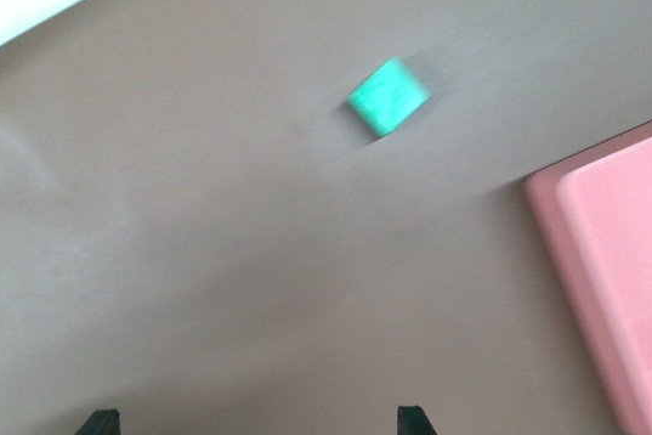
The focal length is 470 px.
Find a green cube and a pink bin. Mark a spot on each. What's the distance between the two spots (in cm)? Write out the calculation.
Green cube: at (391, 94), depth ~ 41.6 cm
Pink bin: at (605, 203), depth ~ 45.6 cm
Difference in the image plane ~ 23.8 cm
Depth difference = 45.6 - 41.6 = 4.0 cm
Straight-line distance = sqrt(difference in the image plane**2 + depth difference**2) = sqrt(23.8**2 + 4.0**2) = 24.1 cm
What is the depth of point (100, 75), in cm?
48.6
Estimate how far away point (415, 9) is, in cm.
44.1
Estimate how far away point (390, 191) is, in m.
0.477
